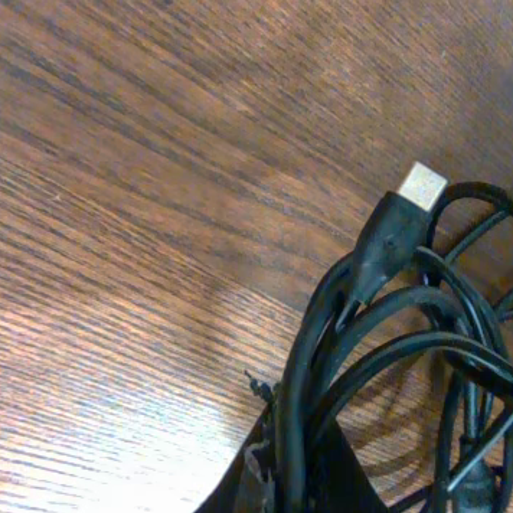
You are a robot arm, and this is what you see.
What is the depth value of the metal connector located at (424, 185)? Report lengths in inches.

Estimated at 3.5 inches.

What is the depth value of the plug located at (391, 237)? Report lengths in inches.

Estimated at 3.4 inches.

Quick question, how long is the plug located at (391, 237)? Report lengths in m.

It's about 0.029 meters long.

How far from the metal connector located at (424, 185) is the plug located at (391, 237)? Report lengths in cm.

I get 1.2 centimeters.

